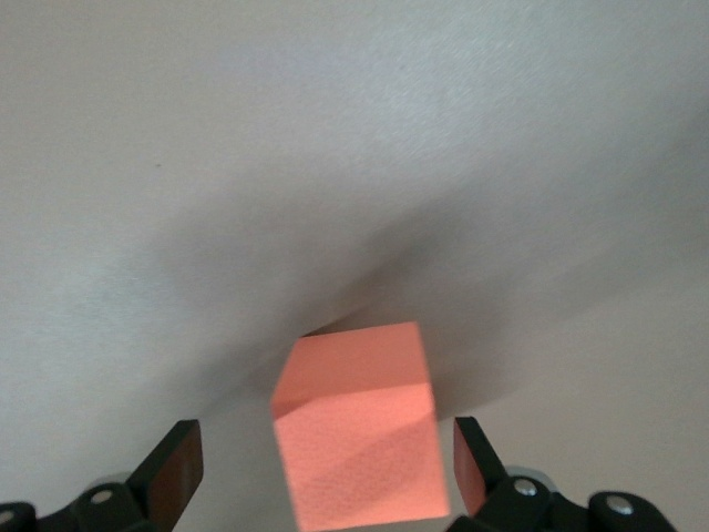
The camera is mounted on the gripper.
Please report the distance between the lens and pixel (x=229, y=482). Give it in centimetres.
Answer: Approx. 23.6 centimetres
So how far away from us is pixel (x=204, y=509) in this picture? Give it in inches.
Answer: Approx. 9.5 inches
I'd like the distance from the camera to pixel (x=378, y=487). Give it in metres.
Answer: Approx. 0.162 metres
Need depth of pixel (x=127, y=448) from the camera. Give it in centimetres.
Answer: Approx. 23.3 centimetres
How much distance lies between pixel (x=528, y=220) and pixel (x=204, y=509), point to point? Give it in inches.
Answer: Approx. 9.2 inches
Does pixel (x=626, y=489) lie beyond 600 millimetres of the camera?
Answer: No
